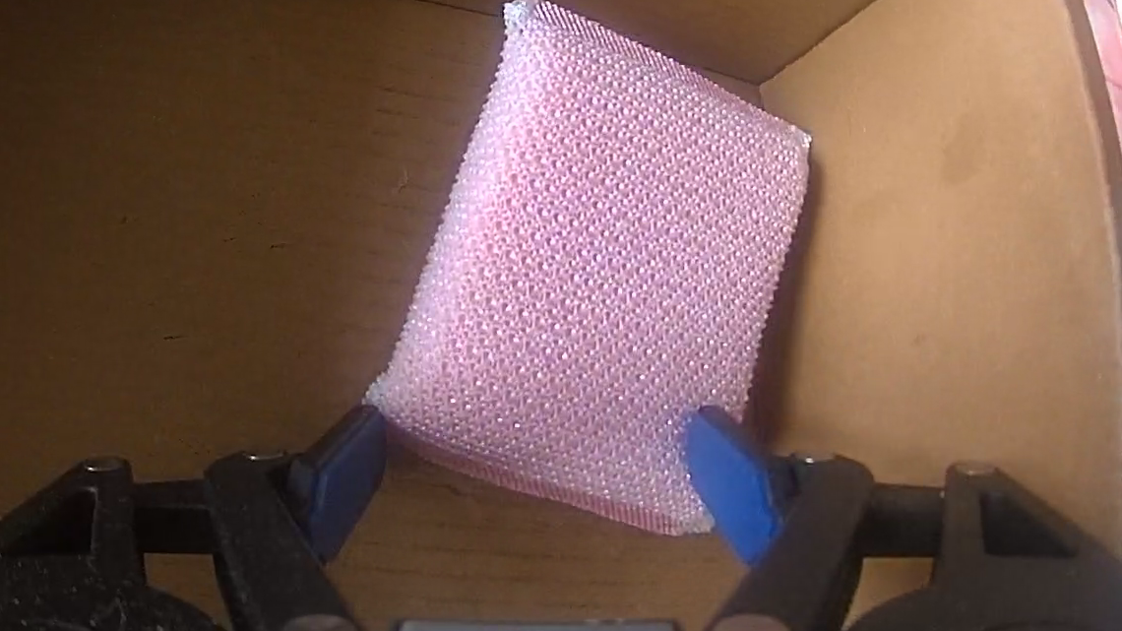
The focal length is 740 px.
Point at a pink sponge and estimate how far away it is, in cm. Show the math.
Position in the image: (589, 254)
Opposite edges: (526, 493), (681, 65)
Apparent size = √((681 − 526)² + (493 − 65)²) = 455 px
Actual size ≈ 10.8 cm
Distance = focal length × actual size ÷ apparent size = 740 × 10.8 ÷ 455 = 17.6 cm
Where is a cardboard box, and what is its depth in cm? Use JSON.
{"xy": [37, 188], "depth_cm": 15.5}
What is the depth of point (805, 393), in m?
0.180
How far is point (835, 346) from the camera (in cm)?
17.4
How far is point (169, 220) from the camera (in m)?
0.165
